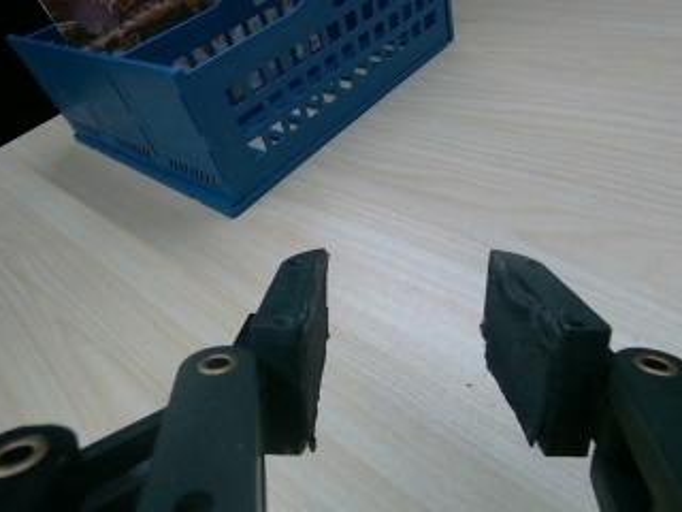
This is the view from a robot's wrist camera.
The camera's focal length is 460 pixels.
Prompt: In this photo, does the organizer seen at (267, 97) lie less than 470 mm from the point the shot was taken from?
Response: yes

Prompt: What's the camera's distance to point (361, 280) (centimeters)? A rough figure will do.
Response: 24 cm

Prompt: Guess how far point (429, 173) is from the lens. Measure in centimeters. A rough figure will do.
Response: 28 cm

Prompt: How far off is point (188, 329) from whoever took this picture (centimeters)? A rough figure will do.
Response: 24 cm

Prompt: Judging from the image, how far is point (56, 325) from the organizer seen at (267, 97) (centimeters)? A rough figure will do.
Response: 18 cm

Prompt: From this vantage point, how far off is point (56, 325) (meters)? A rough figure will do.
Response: 0.27 m

